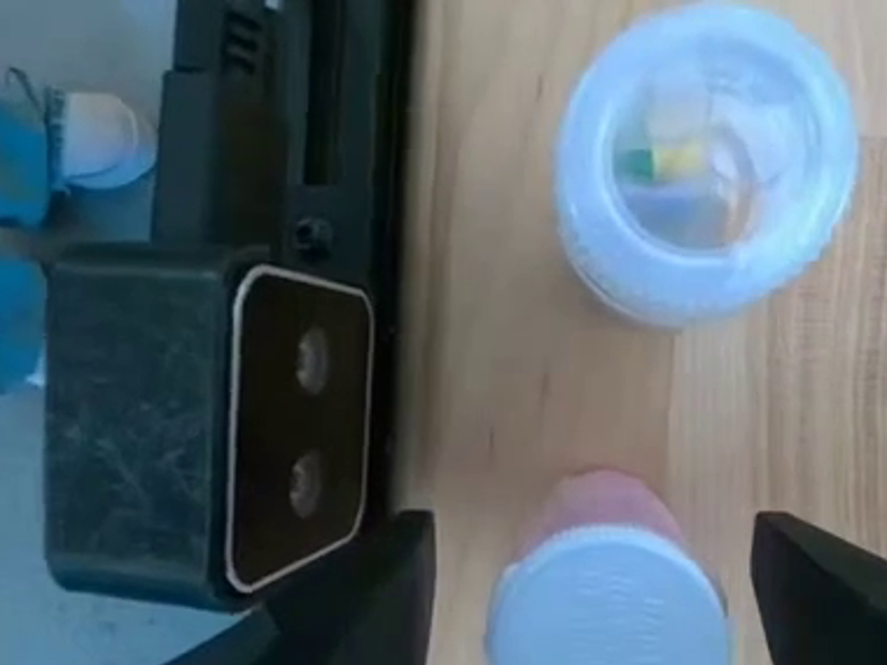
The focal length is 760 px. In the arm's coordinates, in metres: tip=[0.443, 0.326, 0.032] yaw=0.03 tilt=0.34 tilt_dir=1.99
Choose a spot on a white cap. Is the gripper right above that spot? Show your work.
White cap: at (608, 628)
Spot straight below the gripper: (602, 545)
Error right in the image ≈ 0.001 m
Error up in the image ≈ -0.002 m
Image right, in the arm's axes = (cos(yaw), sin(yaw)) = (cos(0.03), sin(0.03)) = (1.000, 0.030)
Image up, in the arm's axes = (-sin(yaw), cos(yaw)) = (-0.030, 1.000)
Move = error right * image right + error up * image up = 0.001 * (1.000, 0.030) + (-0.002) * (-0.030, 1.000) = (0.001, -0.002) m
Target = tip + move = (0.443, 0.326) + (0.001, -0.002) = (0.444, 0.324) m
Distance to move = sqrt(0.001^2 + (-0.002)^2) = 0.002 m
Lined up (within 0.02 m)? 0.002 < 0.02, so yes
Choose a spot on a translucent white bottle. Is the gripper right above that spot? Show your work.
Translucent white bottle: at (710, 136)
Spot straight below the gripper: (602, 545)
Error right in the image ≈ 0.011 m
Error up in the image ≈ 0.049 m
Image right, in the arm's axes = (cos(yaw), sin(yaw)) = (cos(0.03), sin(0.03)) = (1.000, 0.030)
Image up, in the arm's axes = (-sin(yaw), cos(yaw)) = (-0.030, 1.000)
Move = error right * image right + error up * image up = 0.011 * (1.000, 0.030) + 0.049 * (-0.030, 1.000) = (0.010, 0.049) m
Target = tip + move = (0.443, 0.326) + (0.010, 0.049) = (0.453, 0.375) m
Distance to move = sqrt(0.010^2 + 0.049^2) = 0.050 m
Lined up (within 0.02 m)? 0.050 >= 0.02, so no
